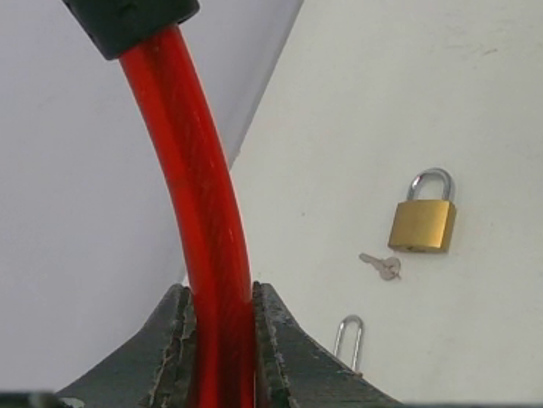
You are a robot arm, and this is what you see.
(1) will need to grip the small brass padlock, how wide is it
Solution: 4.8 cm
